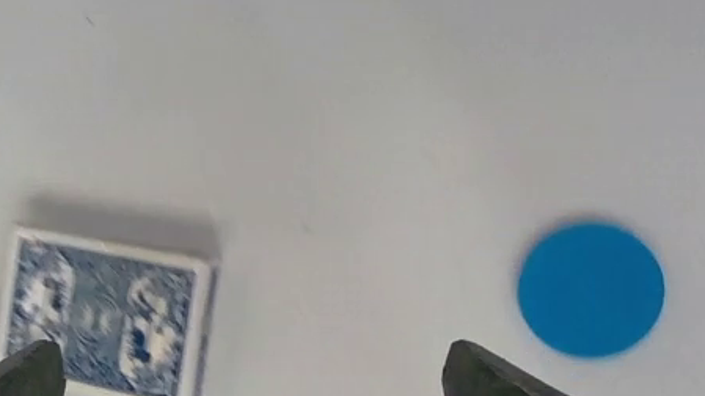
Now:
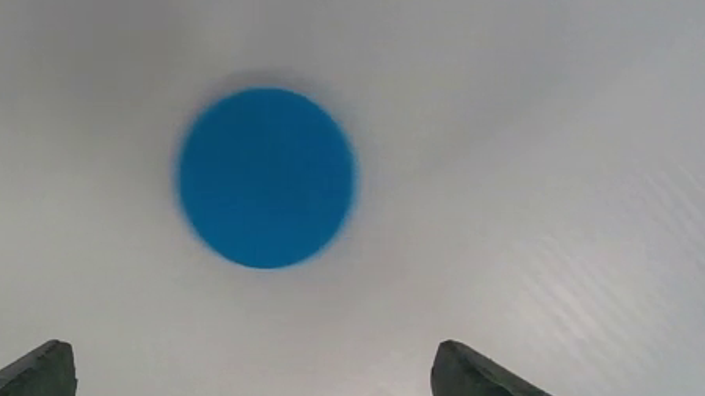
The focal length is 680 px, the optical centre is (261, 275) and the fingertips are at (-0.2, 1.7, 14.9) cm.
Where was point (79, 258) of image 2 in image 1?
[417, 300]
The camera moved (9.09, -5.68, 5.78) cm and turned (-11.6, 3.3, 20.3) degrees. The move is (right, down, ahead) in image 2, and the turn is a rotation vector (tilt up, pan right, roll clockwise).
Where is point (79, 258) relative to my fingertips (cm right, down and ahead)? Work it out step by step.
Same point in image 1: (417, 300)
Lens distortion: small
Without the rotation = (417, 300) rotated by (11.6, -3.3, -20.3) degrees = (354, 115)
Disparity in x = 354 - 79 = 275 px
Pixels from centre = 354 - 261 = 93 px
Depth = (focal length × move right - pixels from centre × move ahead) / disparity = (680 × 9.09 - 93 × 5.78) / 275 = (6181.2 - 537.54) / 275 = 5643.66 / 275 = 20.5 cm
Right of the camera = (x - centre x) × depth / focal length = (79 - 261) × 20.5 / 680 = -5.5 cm
Down from the camera = (y - centre y) × depth / focal length = (258 - 275) × 20.5 / 680 = -0.5 cm
Offset = (right, down, depth) - fingertips = (-5.5, -0.5, 20.5) - (-0.2, 1.7, 14.9) = (-5.3, -2.2, 5.6) cm
Would closing now pinch that exact spot? no
